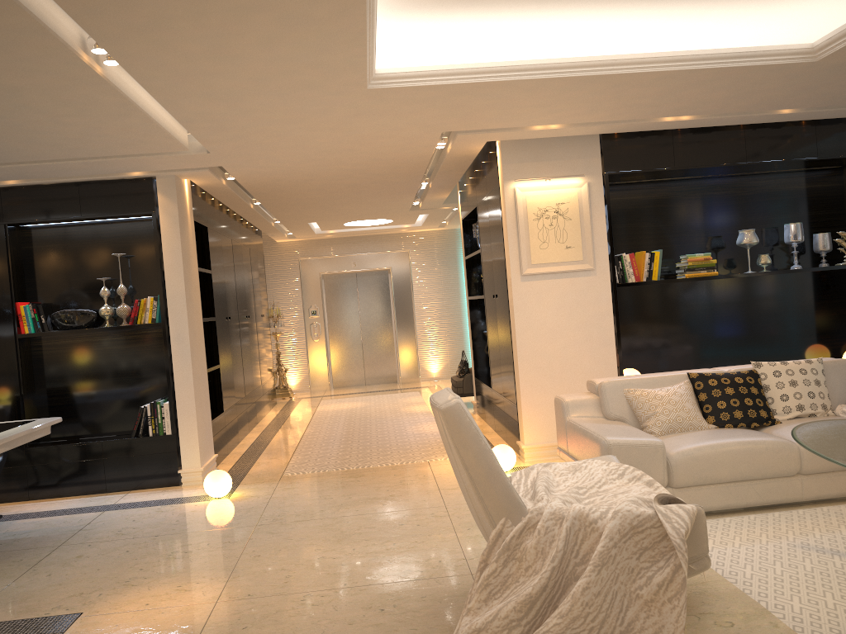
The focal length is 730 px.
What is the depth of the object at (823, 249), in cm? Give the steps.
Edges: (821, 232), (824, 266)
Physical span ≈ 31.1 cm
Span in the image = √((824 - 821)² + (266 - 232)²) = 34 px
Depth = focal length · physical span / span in the image = 730 · 31.1 / 34 = 667.7 cm
